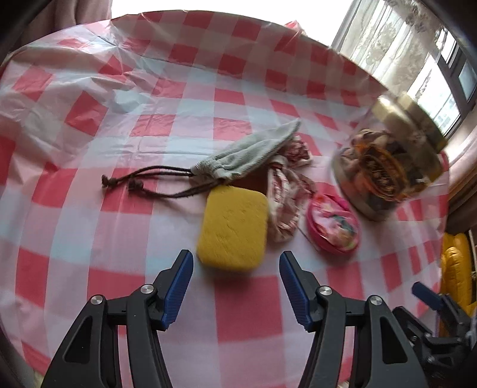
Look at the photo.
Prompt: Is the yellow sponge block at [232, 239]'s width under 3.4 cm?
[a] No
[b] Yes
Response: [a]

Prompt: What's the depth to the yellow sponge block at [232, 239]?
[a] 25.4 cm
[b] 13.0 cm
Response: [b]

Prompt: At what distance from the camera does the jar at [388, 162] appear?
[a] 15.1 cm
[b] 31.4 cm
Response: [a]

